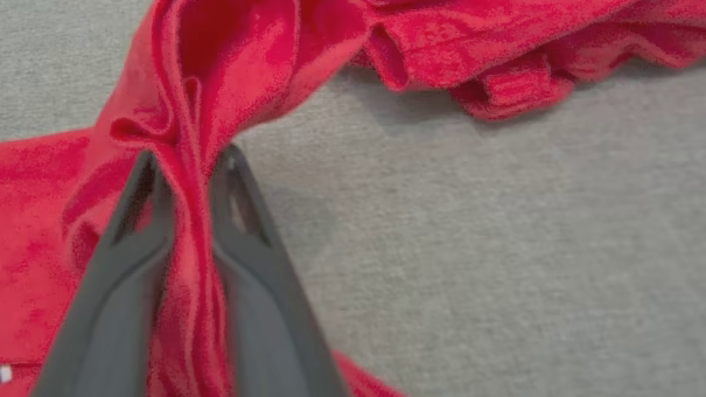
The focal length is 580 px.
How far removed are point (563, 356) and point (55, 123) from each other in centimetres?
17.7

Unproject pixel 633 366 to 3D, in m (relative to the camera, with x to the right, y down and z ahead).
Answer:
(0.067, 0.041, 0.168)

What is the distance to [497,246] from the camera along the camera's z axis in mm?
182

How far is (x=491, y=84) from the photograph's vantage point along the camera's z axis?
19.0 centimetres

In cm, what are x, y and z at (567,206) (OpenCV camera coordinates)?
(6.1, 0.1, 19.0)

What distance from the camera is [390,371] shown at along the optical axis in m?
0.161

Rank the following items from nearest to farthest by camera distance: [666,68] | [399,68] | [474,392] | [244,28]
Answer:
[244,28]
[474,392]
[399,68]
[666,68]

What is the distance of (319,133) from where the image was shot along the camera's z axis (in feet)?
0.653

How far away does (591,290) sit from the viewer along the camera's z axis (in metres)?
0.177

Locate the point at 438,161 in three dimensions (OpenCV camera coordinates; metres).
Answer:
(0.026, -0.012, 0.195)

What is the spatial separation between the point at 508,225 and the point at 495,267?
0.015 m

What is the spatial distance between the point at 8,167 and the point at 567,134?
18.2 centimetres

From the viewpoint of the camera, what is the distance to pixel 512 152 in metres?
0.199

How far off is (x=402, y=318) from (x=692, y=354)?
0.070 m

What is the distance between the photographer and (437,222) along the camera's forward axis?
0.184m

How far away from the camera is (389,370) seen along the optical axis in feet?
0.529

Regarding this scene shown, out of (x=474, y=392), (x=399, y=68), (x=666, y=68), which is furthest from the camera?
(x=666, y=68)

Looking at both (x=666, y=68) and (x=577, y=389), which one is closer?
(x=577, y=389)

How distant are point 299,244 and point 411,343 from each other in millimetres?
40

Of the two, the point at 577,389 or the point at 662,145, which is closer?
the point at 577,389

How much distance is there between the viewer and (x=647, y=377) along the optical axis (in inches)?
6.56

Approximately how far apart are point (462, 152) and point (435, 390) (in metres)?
0.075
